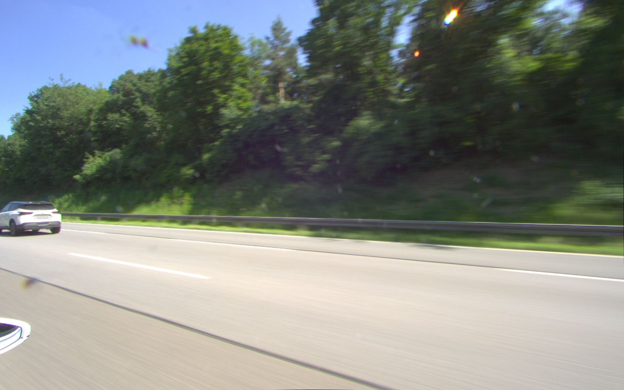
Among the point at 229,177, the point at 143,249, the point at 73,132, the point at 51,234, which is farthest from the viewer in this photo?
the point at 73,132

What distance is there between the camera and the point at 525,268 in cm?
719

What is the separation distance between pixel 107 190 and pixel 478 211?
38037 mm

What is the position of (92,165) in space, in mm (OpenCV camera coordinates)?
(-25119, -3833, 36424)

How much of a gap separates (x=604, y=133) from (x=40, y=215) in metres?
25.4

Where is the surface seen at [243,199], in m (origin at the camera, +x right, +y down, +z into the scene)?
(-5.07, -0.09, 23.36)

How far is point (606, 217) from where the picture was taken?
12.0 meters

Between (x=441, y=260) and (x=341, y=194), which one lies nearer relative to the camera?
(x=441, y=260)

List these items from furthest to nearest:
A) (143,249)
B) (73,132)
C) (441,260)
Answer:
(73,132) > (143,249) > (441,260)

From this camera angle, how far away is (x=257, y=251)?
32.5 feet

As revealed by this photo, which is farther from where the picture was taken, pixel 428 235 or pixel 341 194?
pixel 341 194

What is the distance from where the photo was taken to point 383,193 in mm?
17915

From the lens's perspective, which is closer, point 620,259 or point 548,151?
point 620,259

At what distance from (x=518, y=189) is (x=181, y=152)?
32147mm

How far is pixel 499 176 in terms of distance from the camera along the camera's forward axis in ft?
51.7

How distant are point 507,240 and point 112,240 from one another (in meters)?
15.8

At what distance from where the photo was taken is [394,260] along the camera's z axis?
836cm

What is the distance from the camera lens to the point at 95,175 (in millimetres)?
36070

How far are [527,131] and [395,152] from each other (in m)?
7.03

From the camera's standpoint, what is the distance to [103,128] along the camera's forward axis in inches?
1676

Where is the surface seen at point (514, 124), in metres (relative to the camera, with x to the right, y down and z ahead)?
(10.27, -3.72, 16.17)

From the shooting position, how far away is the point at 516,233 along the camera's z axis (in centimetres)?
1064

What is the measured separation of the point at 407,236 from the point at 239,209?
12.3 m
